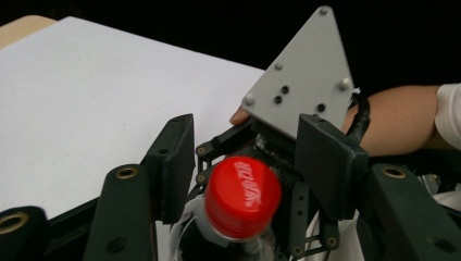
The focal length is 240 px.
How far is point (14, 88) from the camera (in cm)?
34.8
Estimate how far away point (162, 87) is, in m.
0.412
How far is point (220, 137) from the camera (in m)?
0.187
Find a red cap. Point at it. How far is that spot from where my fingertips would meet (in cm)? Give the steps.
Where the fingertips would meet: at (250, 146), depth ~ 11.4 cm
Red cap: at (244, 190), depth ~ 9.9 cm
Ahead = object depth - fingertip depth = 9.9 - 11.4 = -1.5 cm
Right of the fingertips ~ -0.4 cm
Down from the fingertips ~ 1.8 cm
Total distance = sqrt(ahead**2 + right**2 + down**2) = sqrt((-1.5)**2 + (-0.4)**2 + 1.8**2) = 2.4 cm
